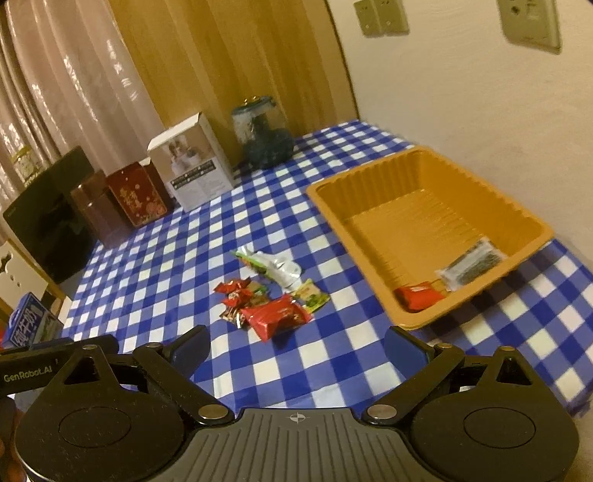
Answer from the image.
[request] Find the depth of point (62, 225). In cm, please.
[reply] ~85.6 cm
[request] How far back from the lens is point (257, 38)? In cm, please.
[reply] ~57.8 cm
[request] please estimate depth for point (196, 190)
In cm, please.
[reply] ~62.1 cm
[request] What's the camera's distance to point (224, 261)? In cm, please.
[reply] ~45.3 cm
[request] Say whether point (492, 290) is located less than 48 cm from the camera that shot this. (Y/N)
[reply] Y
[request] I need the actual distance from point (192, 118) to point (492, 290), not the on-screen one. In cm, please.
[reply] ~64.1 cm
